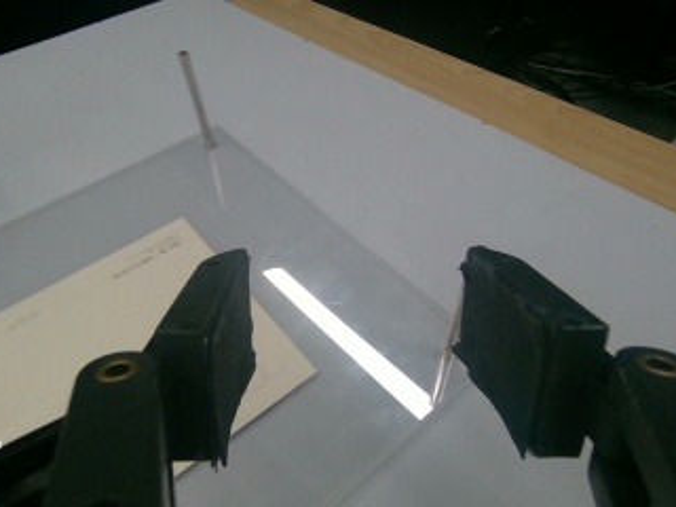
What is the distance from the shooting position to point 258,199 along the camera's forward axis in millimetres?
285

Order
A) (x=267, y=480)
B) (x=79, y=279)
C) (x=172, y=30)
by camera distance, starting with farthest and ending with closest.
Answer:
(x=172, y=30) → (x=79, y=279) → (x=267, y=480)

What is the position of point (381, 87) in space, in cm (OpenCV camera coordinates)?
(3.5, -13.4, 37.2)

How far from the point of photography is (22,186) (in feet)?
0.975

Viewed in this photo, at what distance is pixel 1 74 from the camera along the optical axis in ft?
1.307

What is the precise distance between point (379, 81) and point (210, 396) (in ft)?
1.162

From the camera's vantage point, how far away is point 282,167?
0.305m

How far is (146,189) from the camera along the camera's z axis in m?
0.293

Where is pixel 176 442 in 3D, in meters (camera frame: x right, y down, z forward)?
(-0.025, 0.029, 0.070)

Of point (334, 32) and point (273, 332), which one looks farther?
point (334, 32)

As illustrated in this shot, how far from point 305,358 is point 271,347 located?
0.056 feet

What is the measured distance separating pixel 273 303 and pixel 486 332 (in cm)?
15.6

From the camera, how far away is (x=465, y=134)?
1.074 ft

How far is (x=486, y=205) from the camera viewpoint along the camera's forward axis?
0.279 meters

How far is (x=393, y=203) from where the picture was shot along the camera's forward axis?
281 millimetres

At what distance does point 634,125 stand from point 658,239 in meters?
1.450

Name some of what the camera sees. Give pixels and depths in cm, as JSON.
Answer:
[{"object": "thin pin", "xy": [195, 98], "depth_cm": 29.6}]

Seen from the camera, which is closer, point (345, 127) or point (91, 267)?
point (91, 267)
